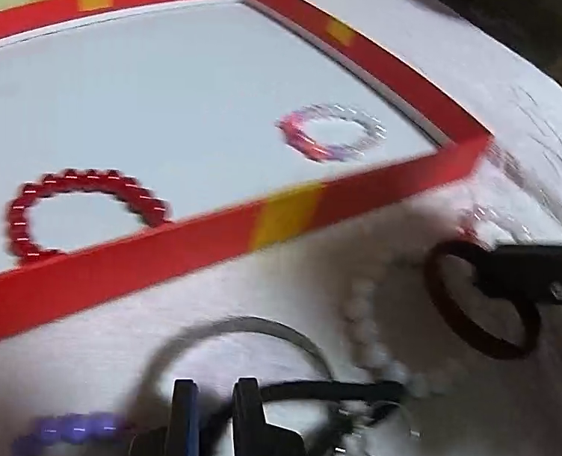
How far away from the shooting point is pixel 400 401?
14.5 centimetres

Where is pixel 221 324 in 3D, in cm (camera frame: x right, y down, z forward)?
(-2.0, 3.3, 15.5)

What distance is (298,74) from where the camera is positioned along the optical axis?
0.287 m

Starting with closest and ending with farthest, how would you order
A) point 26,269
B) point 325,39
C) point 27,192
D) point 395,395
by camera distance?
point 26,269, point 395,395, point 27,192, point 325,39

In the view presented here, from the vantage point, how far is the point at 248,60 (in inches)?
11.38

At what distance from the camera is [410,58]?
365 mm

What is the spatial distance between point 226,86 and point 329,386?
0.604 ft

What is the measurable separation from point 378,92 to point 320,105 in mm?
57

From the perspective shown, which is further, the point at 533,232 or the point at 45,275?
the point at 533,232

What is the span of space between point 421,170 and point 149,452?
171 millimetres

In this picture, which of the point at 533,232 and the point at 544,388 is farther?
the point at 533,232

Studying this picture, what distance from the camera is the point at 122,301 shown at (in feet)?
0.504

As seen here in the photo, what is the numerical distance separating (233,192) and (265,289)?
0.166 ft

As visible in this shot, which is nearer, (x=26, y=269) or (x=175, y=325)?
(x=26, y=269)

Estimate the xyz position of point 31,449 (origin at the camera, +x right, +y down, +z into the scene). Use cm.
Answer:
(-7.5, 6.7, 11.3)

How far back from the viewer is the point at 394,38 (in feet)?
1.294

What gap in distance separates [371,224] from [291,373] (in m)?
0.083

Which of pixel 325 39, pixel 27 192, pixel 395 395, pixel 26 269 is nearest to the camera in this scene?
pixel 26 269

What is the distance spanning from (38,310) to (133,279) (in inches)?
1.36

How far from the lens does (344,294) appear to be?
0.569ft

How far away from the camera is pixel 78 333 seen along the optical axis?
14.2 centimetres

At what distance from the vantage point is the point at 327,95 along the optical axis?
0.274m

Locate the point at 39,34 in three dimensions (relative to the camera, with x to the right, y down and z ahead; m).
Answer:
(-0.174, -0.153, 0.291)
